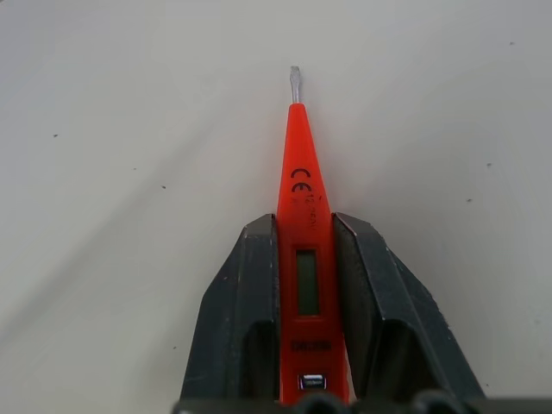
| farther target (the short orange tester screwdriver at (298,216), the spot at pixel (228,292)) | The short orange tester screwdriver at (298,216). |
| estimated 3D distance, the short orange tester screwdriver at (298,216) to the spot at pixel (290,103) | 4.8 cm. |
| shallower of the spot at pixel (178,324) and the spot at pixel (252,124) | The spot at pixel (178,324). |
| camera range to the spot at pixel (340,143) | 11.2 cm. |
